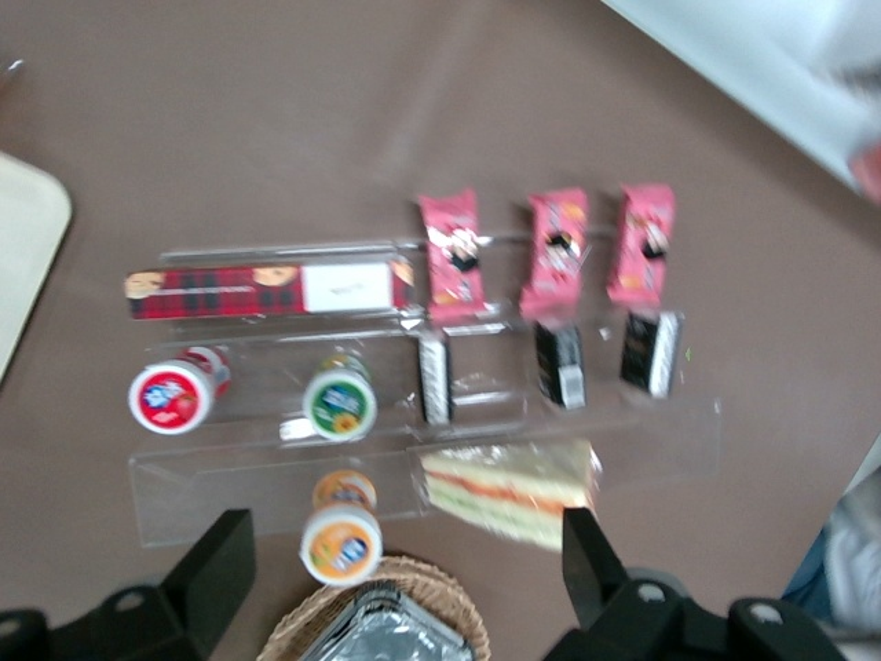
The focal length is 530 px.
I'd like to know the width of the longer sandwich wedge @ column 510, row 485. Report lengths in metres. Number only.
0.077
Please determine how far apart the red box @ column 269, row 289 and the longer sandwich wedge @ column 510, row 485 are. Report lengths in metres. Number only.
0.257
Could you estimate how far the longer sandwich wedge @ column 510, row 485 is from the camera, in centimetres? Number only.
40.1
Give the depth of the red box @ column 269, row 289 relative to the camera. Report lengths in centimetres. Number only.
45.4
